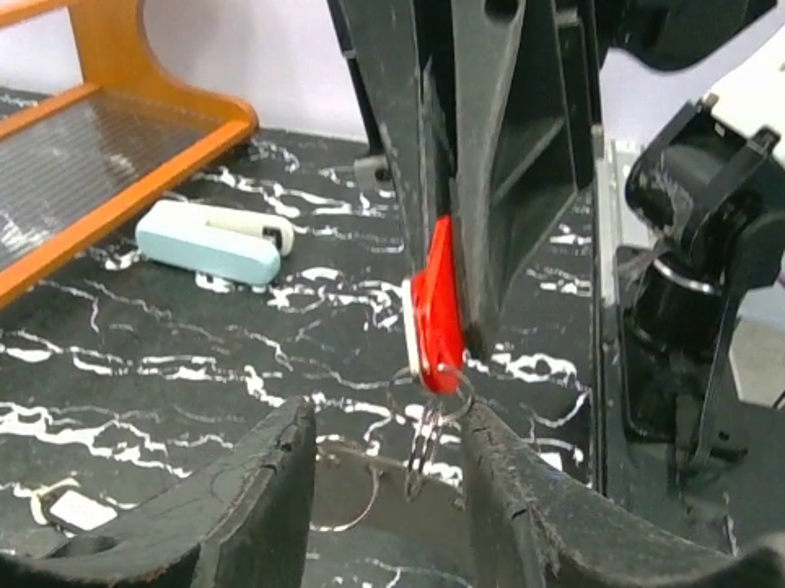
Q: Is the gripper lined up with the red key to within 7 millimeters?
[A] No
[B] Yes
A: A
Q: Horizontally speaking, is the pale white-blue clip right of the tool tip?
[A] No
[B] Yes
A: A
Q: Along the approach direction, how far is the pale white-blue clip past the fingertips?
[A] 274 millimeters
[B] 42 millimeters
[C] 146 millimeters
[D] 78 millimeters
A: A
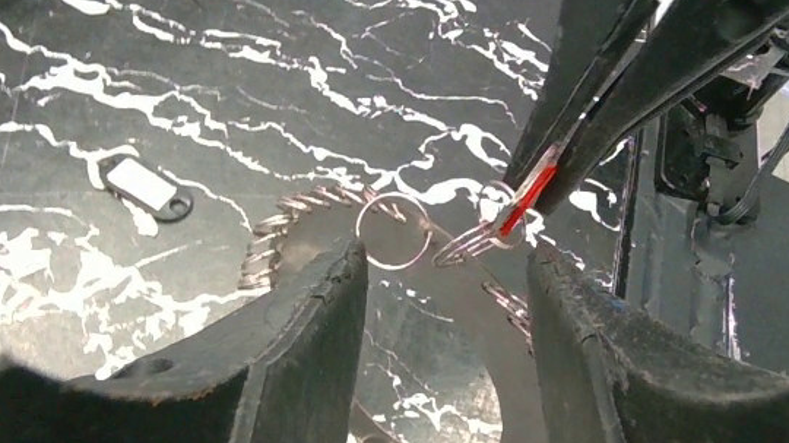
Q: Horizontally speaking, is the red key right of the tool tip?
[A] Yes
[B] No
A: A
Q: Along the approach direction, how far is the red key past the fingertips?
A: 10 millimeters
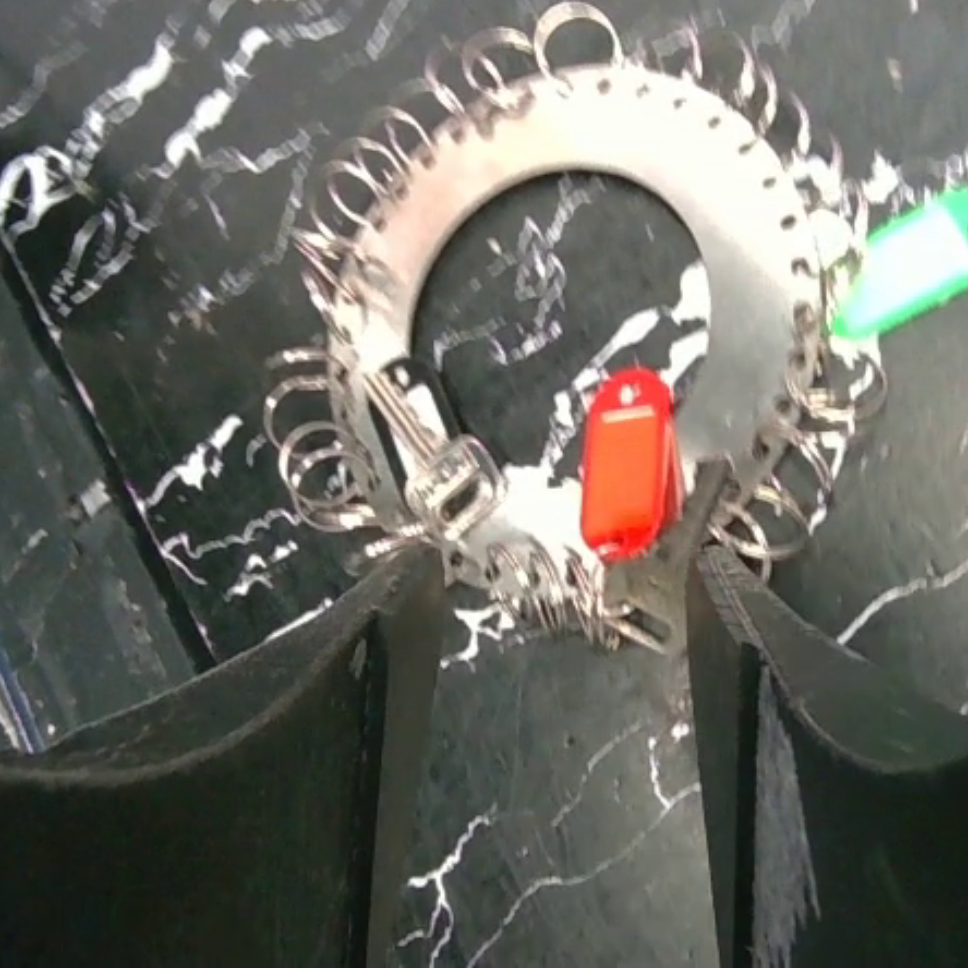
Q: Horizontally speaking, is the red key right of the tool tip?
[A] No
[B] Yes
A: B
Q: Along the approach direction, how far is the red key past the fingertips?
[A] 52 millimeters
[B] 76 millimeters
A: A
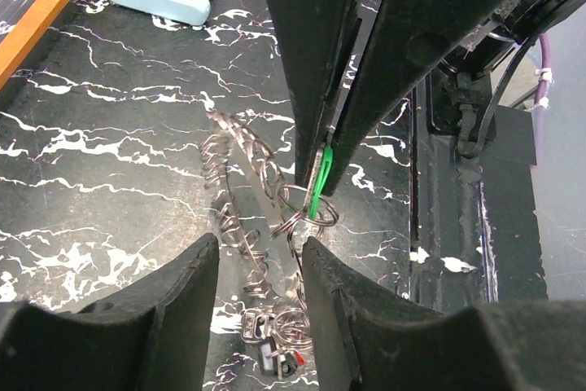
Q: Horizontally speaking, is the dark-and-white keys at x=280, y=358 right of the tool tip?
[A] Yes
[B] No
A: A
